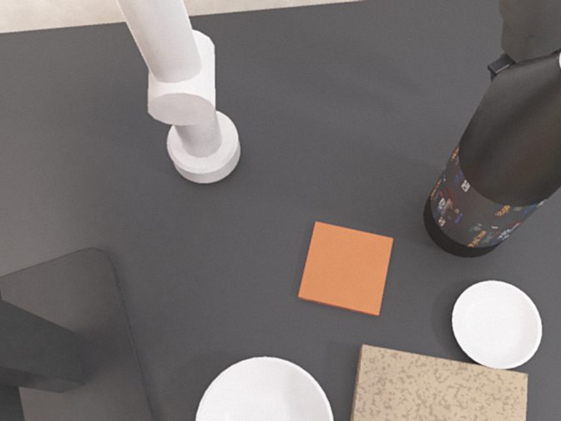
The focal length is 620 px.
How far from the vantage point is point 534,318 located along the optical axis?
613 mm

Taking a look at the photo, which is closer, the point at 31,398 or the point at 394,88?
the point at 31,398

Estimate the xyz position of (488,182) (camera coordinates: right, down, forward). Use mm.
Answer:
(162, -22, 485)

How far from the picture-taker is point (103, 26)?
0.76m

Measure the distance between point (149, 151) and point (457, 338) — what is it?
1.261 feet

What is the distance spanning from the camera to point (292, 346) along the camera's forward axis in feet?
2.05

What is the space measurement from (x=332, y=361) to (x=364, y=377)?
1.73 inches

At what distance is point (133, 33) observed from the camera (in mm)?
469

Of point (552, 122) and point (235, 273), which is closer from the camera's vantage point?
point (552, 122)

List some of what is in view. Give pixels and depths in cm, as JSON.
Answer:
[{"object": "bottle", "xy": [523, 144], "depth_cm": 42.6}, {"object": "bowl", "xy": [497, 325], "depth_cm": 62.2}, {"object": "tile", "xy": [346, 269], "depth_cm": 64.1}]

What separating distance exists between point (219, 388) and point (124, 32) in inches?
17.36

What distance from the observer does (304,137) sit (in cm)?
70.2

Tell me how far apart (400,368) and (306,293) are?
0.385 feet

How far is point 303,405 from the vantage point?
0.60 m

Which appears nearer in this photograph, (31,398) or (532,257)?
(31,398)

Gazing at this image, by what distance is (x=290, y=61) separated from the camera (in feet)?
2.42

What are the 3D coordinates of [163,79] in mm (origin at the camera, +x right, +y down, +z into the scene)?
(-97, -108, 515)

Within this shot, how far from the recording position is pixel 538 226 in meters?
0.66
